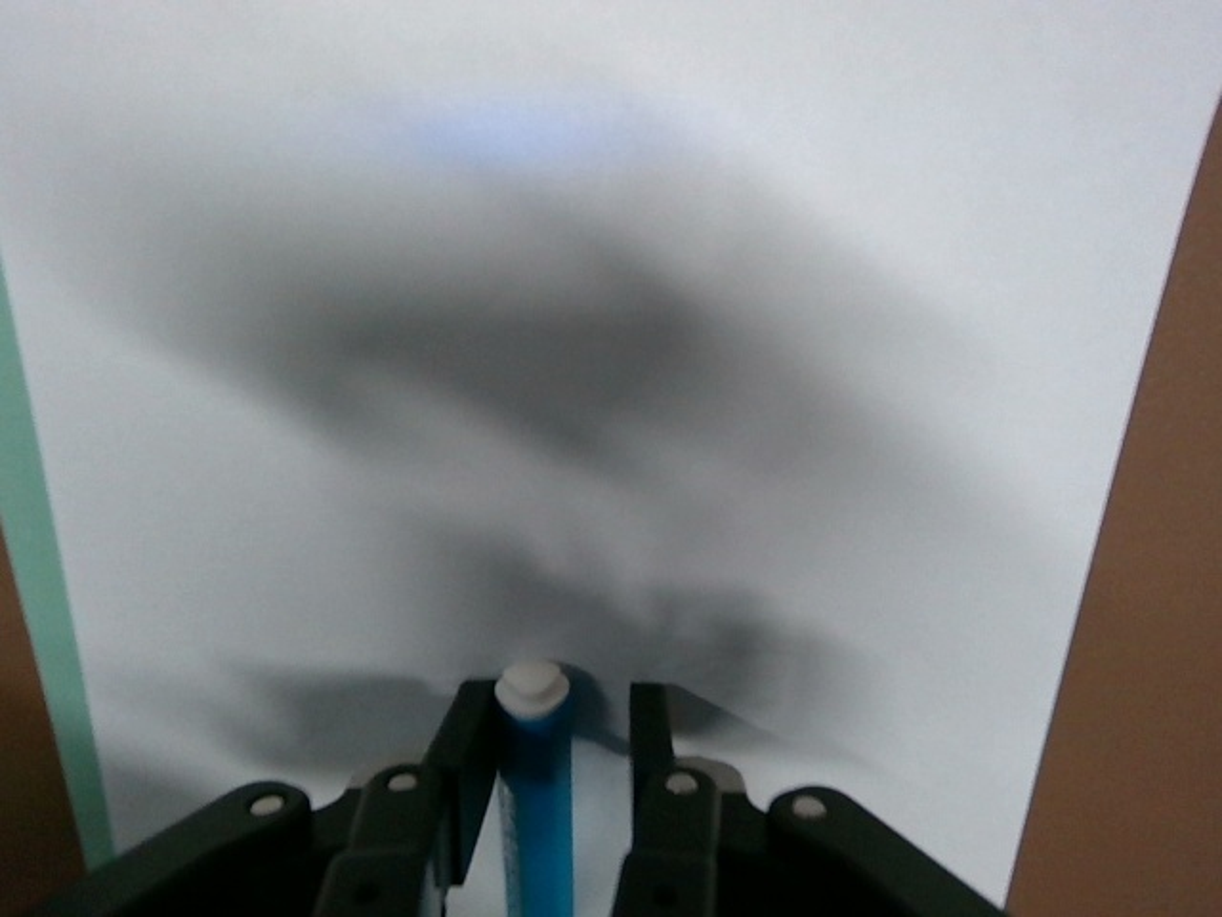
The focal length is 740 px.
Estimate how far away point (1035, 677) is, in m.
0.164
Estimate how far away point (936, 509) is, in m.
0.151
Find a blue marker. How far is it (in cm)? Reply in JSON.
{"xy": [531, 688], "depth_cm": 15.3}
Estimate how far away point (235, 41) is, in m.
0.122
